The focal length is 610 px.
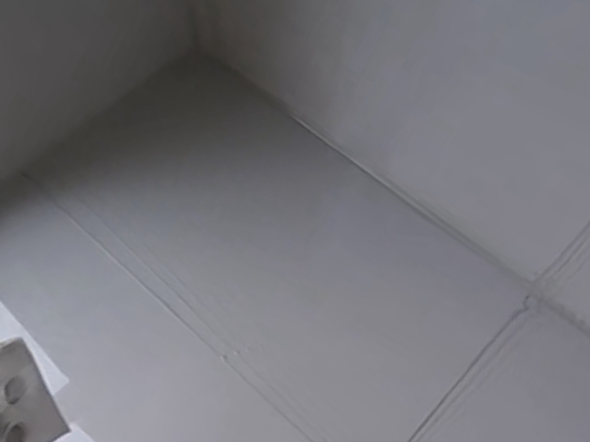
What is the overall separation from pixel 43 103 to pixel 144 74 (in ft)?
0.483

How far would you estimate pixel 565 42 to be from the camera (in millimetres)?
719

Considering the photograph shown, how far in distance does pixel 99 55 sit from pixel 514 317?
638 millimetres

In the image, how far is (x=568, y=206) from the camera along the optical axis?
73.3 cm

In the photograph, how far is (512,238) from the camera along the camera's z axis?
76.7 centimetres

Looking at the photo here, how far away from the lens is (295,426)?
2.224 feet

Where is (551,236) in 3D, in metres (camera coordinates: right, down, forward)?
(0.305, 0.021, 0.742)

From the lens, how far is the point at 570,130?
72.8 cm

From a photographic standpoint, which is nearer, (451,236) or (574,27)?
(574,27)

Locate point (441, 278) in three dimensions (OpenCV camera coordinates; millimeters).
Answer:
(184, 75, 776)

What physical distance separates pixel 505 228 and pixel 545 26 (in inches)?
9.20

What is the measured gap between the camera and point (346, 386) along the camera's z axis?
2.355ft

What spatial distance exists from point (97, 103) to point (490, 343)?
0.614 m

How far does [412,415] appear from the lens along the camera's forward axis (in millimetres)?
690

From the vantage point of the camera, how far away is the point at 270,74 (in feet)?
2.900

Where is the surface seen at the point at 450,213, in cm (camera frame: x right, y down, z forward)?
(20.1, -0.7, 80.5)

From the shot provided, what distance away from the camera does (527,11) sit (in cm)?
73.3

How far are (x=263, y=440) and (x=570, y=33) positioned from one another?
57.0 centimetres

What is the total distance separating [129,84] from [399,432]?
1.951ft
